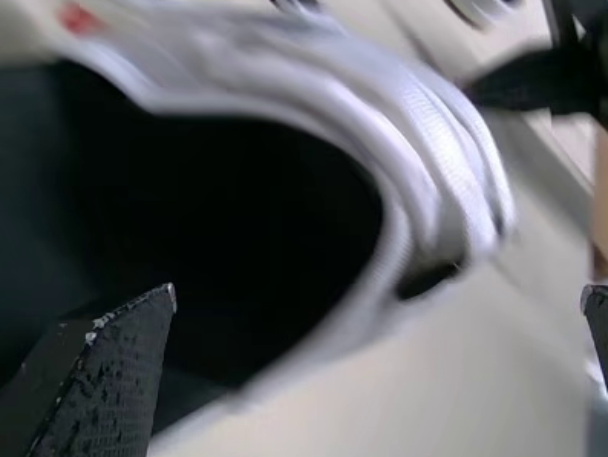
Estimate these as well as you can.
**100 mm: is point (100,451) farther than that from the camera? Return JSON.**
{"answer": false}

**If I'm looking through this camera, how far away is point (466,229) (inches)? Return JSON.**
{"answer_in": 5.0}

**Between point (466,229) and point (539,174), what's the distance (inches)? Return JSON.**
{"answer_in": 11.1}

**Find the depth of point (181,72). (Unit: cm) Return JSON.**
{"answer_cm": 13.2}

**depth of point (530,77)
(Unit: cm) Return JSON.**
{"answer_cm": 29.6}

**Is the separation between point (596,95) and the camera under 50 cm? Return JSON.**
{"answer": true}

